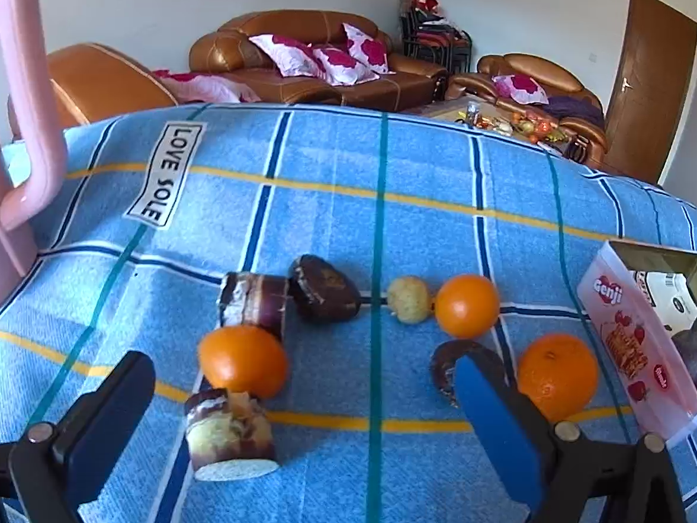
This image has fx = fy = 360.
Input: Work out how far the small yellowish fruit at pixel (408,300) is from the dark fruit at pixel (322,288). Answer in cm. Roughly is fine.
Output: 5 cm
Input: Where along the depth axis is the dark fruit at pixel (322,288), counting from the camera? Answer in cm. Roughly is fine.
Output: 18 cm
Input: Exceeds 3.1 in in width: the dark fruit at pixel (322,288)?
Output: no
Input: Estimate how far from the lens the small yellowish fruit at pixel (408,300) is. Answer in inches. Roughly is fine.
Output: 7 in
